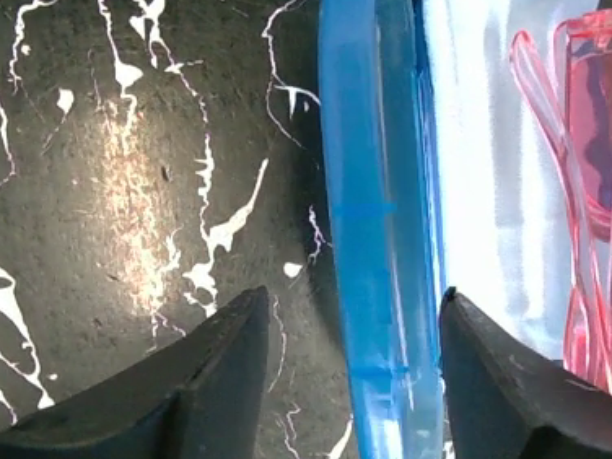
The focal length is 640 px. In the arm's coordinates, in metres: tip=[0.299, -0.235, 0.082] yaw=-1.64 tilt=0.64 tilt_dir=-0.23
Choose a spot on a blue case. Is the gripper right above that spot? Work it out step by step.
Blue case: at (383, 233)
Spot straight below the gripper: (352, 304)
Error right in the picture ≈ 0.007 m
Error up in the picture ≈ 0.018 m
Picture right, in the arm's axes = (cos(yaw), sin(yaw)) = (cos(-1.64), sin(-1.64)) = (-0.069, -0.998)
Picture up, in the arm's axes = (-sin(yaw), cos(yaw)) = (0.998, -0.069)
Move = error right * picture right + error up * picture up = 0.007 * (-0.069, -0.998) + 0.018 * (0.998, -0.069) = (0.017, -0.008) m
New position = tip + move = (0.299, -0.235) + (0.017, -0.008) = (0.316, -0.243) m
Distance to move = sqrt(0.017^2 + (-0.008)^2) = 0.019 m
Lined up (within 0.02 m)? 0.019 < 0.02, so yes
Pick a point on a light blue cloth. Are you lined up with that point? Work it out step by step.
Light blue cloth: at (505, 152)
Spot straight below the gripper: (352, 304)
Error right in the picture ≈ 0.049 m
Error up in the picture ≈ 0.030 m
Picture right, in the arm's axes = (cos(yaw), sin(yaw)) = (cos(-1.64), sin(-1.64)) = (-0.069, -0.998)
Picture up, in the arm's axes = (-sin(yaw), cos(yaw)) = (0.998, -0.069)
Move = error right * picture right + error up * picture up = 0.049 * (-0.069, -0.998) + 0.030 * (0.998, -0.069) = (0.027, -0.051) m
New position = tip + move = (0.299, -0.235) + (0.027, -0.051) = (0.326, -0.286) m
Distance to move = sqrt(0.027^2 + (-0.051)^2) = 0.058 m
Lined up (within 0.02 m)? 0.058 >= 0.02, so no
